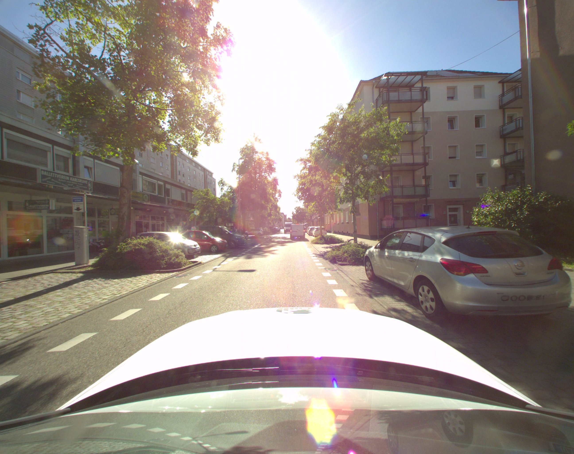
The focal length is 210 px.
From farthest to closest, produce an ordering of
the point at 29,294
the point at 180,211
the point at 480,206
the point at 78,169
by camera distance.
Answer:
the point at 180,211 → the point at 78,169 → the point at 480,206 → the point at 29,294

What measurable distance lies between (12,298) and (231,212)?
1068 inches

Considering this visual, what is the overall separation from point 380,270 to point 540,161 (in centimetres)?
1018

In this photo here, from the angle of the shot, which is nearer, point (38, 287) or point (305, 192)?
point (38, 287)

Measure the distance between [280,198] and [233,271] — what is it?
65.0 m

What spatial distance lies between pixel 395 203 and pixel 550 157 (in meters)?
11.7

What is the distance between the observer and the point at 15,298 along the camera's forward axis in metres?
5.23

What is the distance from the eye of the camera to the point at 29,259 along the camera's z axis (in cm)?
1117

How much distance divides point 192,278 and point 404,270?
6.05 m

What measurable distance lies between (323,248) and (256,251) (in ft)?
15.8

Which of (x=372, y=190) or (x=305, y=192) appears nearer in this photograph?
(x=372, y=190)

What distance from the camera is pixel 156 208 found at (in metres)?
19.6

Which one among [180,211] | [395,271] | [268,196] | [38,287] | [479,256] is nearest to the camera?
[479,256]

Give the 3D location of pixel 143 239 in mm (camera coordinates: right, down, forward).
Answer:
(-6842, 619, 9987)

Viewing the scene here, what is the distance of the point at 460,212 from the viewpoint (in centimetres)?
2090

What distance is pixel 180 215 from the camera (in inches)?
970

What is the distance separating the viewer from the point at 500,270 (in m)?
2.93

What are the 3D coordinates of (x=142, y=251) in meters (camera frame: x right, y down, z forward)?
(-6.07, 1.02, 8.80)

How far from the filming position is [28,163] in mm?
11517

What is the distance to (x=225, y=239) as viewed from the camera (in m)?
15.7

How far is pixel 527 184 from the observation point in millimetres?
9848

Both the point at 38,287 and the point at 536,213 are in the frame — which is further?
the point at 536,213

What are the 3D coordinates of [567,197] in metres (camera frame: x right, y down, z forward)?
(10.80, -1.10, 8.40)
